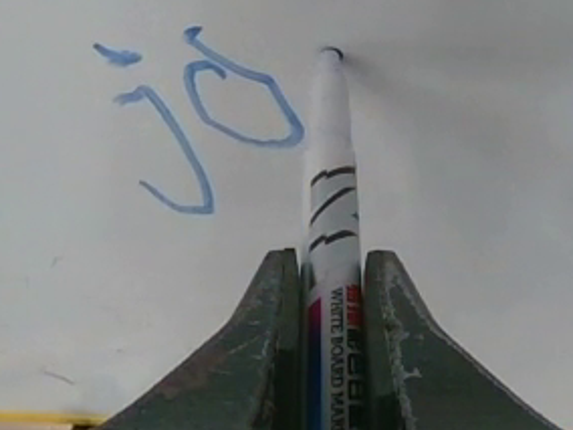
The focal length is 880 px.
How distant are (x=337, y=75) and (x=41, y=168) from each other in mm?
95

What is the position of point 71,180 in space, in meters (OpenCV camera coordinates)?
(-0.056, -0.009, 0.235)

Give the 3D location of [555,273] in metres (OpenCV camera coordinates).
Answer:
(0.071, 0.015, 0.225)

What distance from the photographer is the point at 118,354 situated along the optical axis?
11.92 inches

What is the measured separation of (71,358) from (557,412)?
0.164 meters

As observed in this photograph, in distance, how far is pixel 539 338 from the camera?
0.817 ft

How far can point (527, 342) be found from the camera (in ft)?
0.828

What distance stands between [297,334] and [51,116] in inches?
5.18

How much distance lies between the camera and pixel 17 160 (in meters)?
0.233

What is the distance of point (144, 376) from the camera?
31.1 cm

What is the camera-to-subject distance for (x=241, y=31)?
18.4 cm

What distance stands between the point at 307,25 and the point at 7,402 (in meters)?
0.227

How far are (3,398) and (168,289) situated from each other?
0.113m

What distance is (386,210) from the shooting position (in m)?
0.219

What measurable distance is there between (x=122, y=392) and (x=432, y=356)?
243 millimetres

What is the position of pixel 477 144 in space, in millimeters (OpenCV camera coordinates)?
(44, -16, 196)

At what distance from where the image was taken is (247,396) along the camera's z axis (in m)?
0.086

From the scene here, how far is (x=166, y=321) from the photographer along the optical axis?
28.1cm
